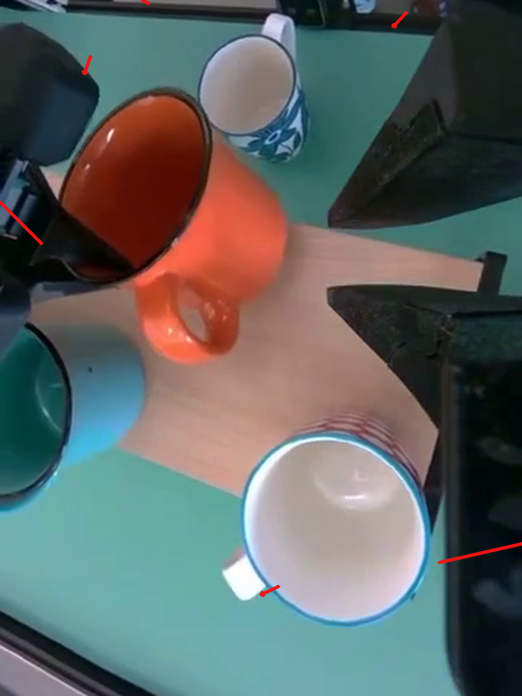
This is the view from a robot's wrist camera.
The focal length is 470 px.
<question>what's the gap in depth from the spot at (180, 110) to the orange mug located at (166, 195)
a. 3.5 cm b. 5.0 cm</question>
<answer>b</answer>
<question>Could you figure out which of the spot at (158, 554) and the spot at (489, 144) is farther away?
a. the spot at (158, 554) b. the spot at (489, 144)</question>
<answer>a</answer>
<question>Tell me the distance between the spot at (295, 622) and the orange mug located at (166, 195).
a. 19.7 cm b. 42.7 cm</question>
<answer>b</answer>
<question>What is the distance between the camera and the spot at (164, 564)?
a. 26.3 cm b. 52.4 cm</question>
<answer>b</answer>
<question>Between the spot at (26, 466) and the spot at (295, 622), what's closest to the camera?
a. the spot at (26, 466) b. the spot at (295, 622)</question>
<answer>a</answer>
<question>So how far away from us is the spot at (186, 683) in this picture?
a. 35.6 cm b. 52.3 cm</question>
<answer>b</answer>
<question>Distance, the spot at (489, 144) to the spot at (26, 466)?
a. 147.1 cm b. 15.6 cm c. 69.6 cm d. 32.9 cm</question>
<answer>d</answer>
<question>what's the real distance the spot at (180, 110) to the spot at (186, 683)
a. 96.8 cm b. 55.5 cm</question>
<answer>b</answer>
